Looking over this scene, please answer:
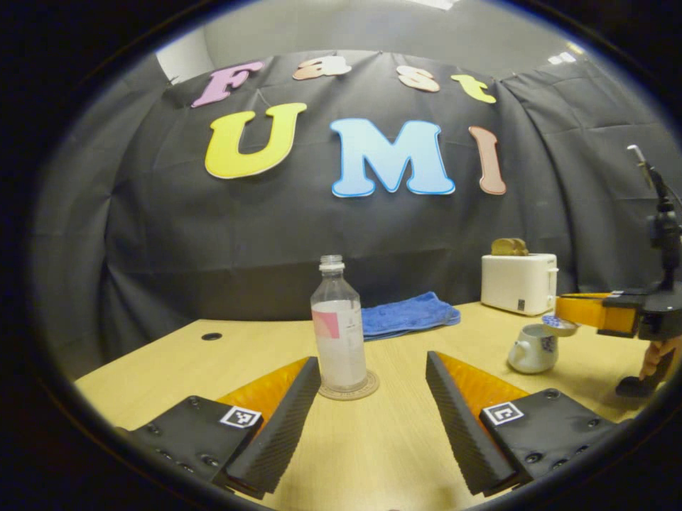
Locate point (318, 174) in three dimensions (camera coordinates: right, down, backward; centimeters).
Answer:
(-6.9, -26.3, -61.5)

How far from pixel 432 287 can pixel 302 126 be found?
0.711 metres

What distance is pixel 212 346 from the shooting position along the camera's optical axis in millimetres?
435

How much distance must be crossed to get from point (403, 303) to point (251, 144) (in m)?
0.741

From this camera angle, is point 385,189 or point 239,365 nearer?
point 239,365

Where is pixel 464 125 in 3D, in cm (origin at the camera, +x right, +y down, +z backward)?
(43.9, -55.7, -61.9)

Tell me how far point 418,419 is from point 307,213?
581 mm

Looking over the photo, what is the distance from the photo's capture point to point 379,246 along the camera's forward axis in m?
0.613

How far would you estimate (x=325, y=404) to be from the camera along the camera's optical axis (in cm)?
24.3

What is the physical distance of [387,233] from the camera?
612mm

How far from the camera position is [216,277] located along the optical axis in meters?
0.629

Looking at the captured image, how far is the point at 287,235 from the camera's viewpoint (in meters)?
0.618

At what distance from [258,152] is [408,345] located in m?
0.733

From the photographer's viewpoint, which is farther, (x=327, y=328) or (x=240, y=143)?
(x=240, y=143)

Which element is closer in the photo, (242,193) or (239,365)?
(239,365)

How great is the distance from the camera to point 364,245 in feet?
2.013

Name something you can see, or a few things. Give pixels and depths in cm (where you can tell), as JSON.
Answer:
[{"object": "water bottle", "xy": [339, 325]}, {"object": "small blue-patterned teapot lid", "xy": [559, 323]}, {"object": "white teapot", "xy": [533, 349], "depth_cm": 19.8}]

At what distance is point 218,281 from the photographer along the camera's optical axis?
630mm
